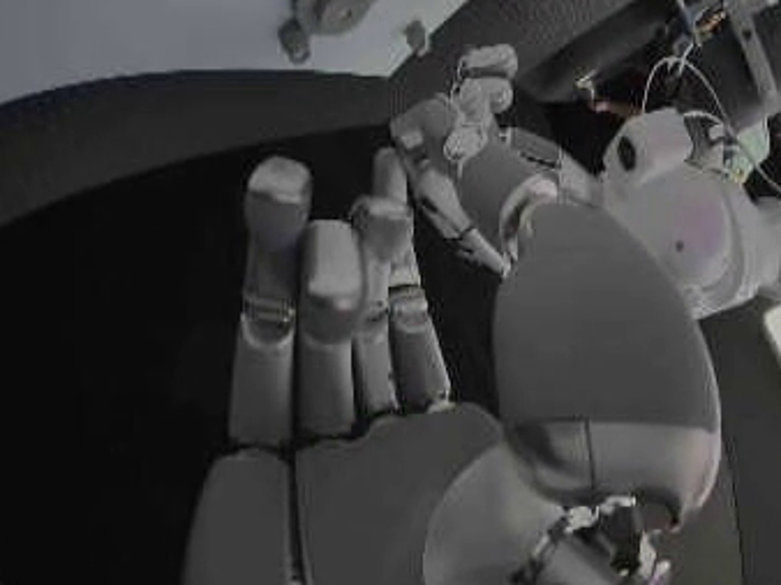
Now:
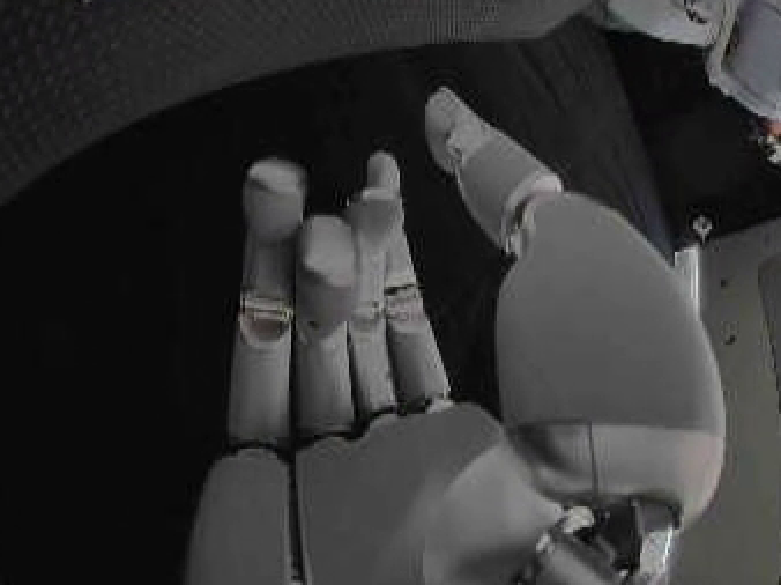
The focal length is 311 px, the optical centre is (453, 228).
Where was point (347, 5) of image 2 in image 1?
[219, 104]
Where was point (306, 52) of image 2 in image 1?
[182, 149]
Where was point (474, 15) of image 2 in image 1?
[379, 101]
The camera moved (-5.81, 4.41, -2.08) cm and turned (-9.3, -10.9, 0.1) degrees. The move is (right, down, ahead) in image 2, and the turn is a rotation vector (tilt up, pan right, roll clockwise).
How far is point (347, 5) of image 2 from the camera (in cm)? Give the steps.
In image 1: (219, 104)
Lens distortion: too large to triangulate
Estimated depth ~ 24.3 cm
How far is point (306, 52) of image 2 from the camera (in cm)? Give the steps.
In image 1: (182, 149)
Lens distortion: too large to triangulate
Estimated depth ~ 26.3 cm
